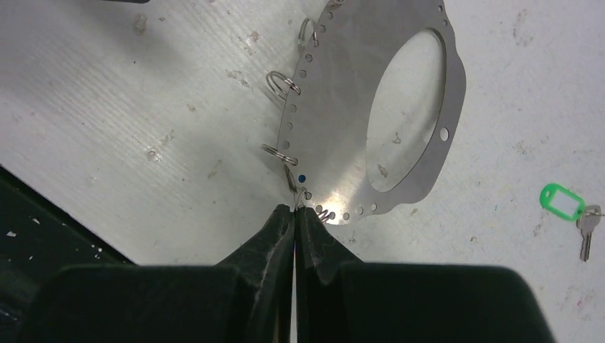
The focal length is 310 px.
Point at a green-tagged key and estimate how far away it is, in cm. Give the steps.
Pixel: (559, 200)
Endpoints: (555, 214), (568, 191)
Span in pixels = √((568 − 555)² + (214 − 191)²) = 26 px
Physical span ≈ 2.3 cm
Depth = focal length × physical span / span in pixels = 310 × 2.3 / 26 = 27.4 cm
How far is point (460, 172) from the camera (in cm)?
23.4
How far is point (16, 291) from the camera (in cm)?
18.0
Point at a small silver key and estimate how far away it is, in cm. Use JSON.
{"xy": [588, 221], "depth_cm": 27.3}
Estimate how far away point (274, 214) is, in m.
0.126
